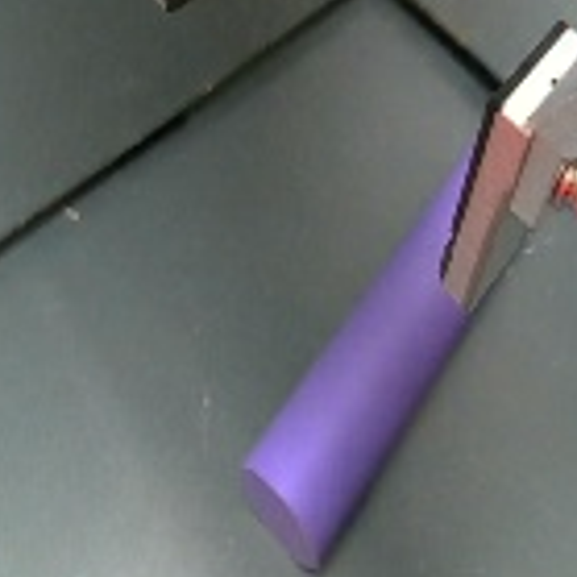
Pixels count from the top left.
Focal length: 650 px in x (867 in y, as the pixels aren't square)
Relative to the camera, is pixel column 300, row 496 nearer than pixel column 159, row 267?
yes
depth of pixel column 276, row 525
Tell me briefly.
206 mm from the camera.
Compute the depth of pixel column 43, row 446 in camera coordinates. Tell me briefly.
Depth: 225 mm.
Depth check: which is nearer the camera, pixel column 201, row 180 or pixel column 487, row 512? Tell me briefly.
Pixel column 487, row 512 is closer to the camera.
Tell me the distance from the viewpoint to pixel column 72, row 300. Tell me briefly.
It's about 249 mm away.
